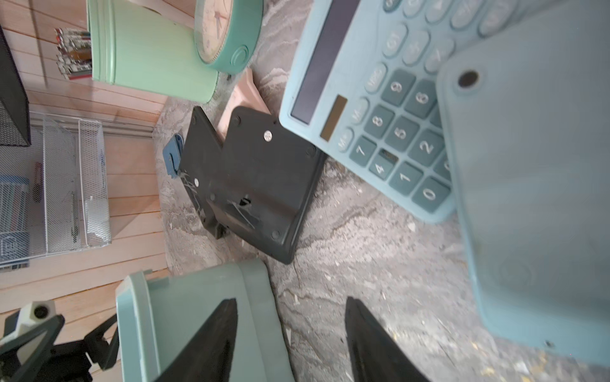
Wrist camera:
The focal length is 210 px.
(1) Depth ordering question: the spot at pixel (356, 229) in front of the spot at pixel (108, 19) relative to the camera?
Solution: yes
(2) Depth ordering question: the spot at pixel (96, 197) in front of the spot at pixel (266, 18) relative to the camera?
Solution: no
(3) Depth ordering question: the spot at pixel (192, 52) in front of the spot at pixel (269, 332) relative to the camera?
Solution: no
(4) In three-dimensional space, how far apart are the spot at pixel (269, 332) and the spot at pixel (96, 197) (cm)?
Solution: 61.1 cm
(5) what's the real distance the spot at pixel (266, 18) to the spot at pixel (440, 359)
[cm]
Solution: 35.2 cm
